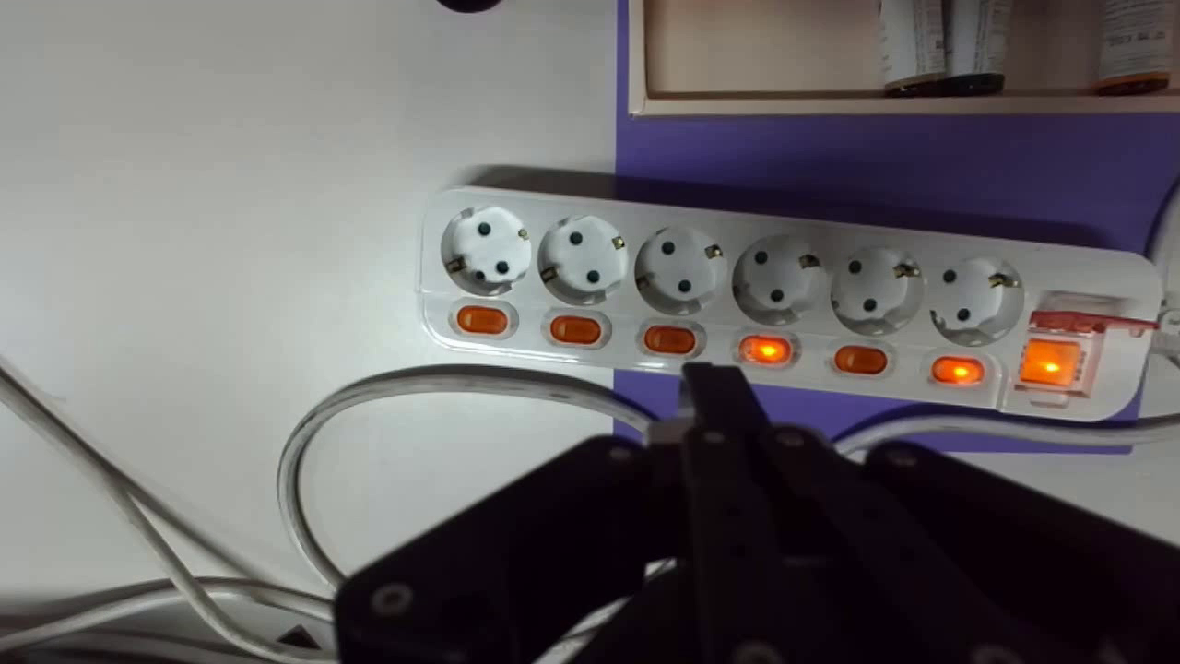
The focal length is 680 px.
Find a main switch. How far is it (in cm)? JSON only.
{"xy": [1052, 362], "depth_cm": 29.2}
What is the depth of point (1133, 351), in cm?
28.6
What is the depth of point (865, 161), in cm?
31.5
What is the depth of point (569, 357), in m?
0.305
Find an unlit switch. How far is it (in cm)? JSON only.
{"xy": [670, 339], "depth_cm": 29.8}
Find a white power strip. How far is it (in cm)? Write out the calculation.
Location: (807, 323)
Endpoints: (780, 385), (797, 219)
Size in the image = √((797 − 780)² + (385 − 219)²) = 167 px
Actual size ≈ 7.3 cm
Depth = focal length × actual size ÷ size in the image = 680 × 7.3 ÷ 167 = 29.7 cm
